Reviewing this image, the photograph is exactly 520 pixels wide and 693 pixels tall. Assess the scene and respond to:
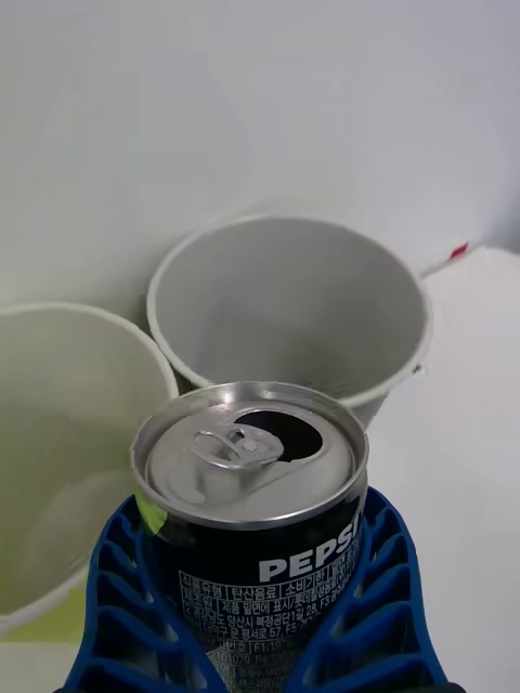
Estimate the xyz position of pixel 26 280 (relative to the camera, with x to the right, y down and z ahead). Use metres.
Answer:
(-0.166, -0.049, 0.303)

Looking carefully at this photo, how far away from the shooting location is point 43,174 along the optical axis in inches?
10.58

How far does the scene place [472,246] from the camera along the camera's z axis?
2.327 feet

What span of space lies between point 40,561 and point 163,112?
1.224 feet

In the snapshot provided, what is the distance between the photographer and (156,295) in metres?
0.318

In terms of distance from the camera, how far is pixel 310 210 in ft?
1.419

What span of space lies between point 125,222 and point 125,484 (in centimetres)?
23.3

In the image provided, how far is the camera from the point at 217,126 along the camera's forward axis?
0.315 meters

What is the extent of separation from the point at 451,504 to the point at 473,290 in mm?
355

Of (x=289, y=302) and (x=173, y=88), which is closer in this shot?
(x=173, y=88)

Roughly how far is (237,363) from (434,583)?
0.927 feet

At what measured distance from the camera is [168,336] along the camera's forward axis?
32.3 centimetres

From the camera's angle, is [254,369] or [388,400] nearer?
[254,369]

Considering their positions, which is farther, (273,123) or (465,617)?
(465,617)

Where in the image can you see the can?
(251, 494)

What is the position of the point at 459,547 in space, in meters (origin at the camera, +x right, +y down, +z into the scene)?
(0.197, 0.194, 0.413)

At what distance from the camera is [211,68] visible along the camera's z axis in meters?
0.287

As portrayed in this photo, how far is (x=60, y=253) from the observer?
1.009 ft
